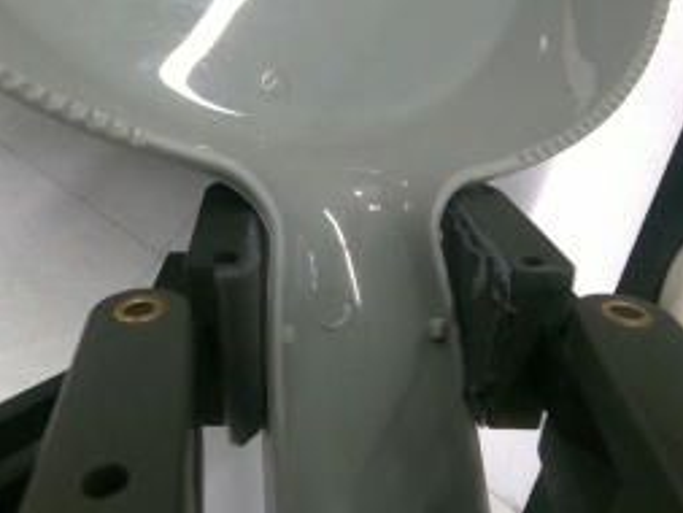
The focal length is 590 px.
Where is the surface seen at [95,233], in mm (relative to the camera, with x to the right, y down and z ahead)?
(-56, -5, 130)

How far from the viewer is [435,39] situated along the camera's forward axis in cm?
13.3

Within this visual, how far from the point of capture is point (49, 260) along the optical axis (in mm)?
124

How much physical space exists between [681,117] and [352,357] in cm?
17.4

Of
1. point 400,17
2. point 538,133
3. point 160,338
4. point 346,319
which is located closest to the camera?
point 160,338

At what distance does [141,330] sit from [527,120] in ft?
0.271

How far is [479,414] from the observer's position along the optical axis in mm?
86

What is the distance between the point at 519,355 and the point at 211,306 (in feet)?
0.141

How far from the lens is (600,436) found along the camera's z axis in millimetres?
69

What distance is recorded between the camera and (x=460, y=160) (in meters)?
0.107

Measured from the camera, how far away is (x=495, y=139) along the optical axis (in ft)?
0.367

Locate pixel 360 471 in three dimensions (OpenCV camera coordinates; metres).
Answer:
(0.003, 0.030, 0.081)

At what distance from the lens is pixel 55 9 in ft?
0.329

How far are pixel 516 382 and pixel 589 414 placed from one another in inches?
0.54

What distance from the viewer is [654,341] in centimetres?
7.4

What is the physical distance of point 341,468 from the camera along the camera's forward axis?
0.266 feet

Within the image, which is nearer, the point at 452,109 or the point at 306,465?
the point at 306,465

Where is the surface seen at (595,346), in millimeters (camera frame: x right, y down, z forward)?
(31, 11, 72)

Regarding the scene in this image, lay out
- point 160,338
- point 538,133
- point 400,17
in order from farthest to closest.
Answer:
point 400,17, point 538,133, point 160,338

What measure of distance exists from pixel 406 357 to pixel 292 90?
60 mm

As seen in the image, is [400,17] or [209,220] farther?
[400,17]

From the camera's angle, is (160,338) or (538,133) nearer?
(160,338)

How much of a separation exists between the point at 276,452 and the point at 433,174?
0.175ft
